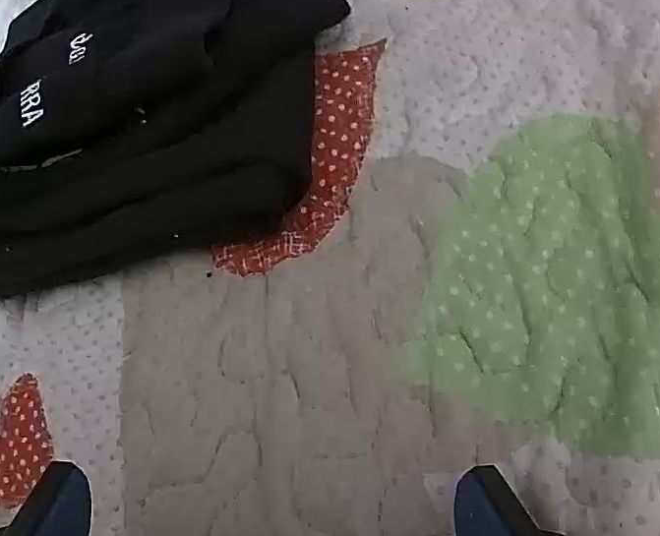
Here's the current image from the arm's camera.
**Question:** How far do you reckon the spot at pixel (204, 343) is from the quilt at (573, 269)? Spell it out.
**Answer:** one hundred two millimetres

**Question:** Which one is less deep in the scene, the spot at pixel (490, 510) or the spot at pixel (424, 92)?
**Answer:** the spot at pixel (490, 510)

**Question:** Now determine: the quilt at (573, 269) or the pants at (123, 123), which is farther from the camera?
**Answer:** the pants

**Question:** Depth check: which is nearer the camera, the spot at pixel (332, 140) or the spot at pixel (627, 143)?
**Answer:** the spot at pixel (627, 143)

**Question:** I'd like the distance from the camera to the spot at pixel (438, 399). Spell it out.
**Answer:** one hundred thirty-seven millimetres

